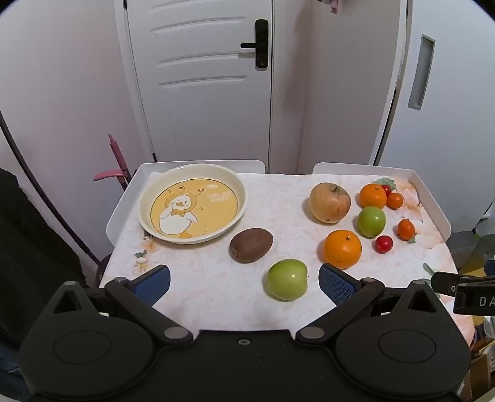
How wide is the green apple @ (286, 278), for grasping purposes? Use centimeters. Digits only. 5.2
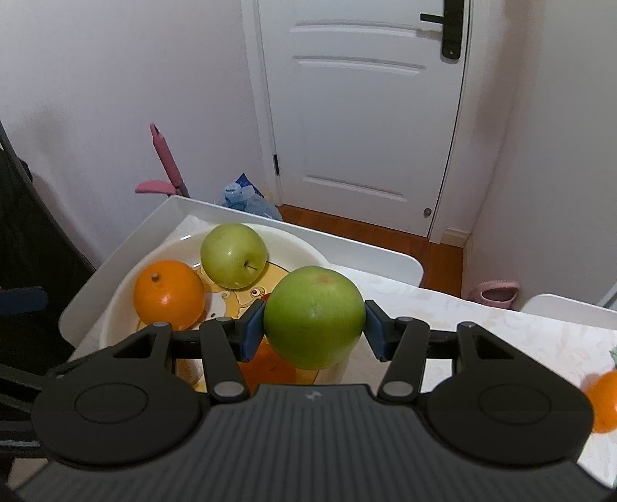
How wide is the smooth round green apple @ (313, 314), for grasping purposes? Use centimeters. Digits only. 4.4
